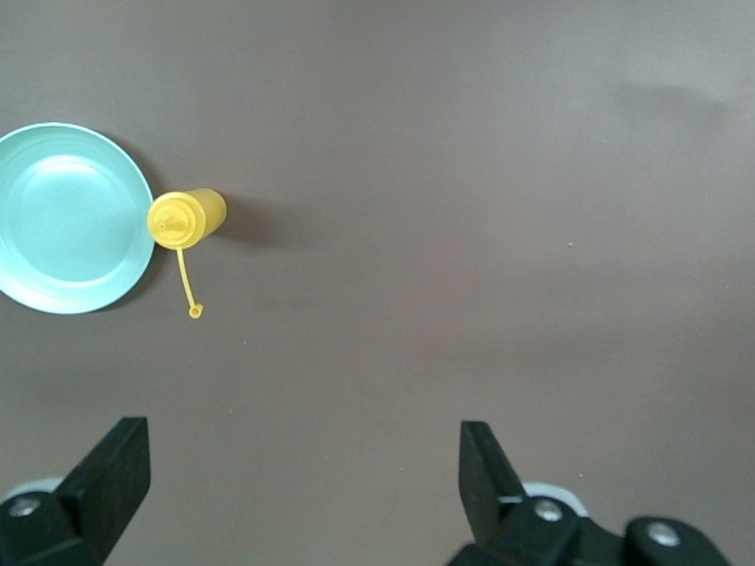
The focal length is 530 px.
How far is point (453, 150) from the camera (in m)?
0.573
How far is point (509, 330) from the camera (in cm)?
60.4
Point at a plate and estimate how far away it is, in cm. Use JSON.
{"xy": [58, 198], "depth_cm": 56.3}
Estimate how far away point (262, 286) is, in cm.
58.8
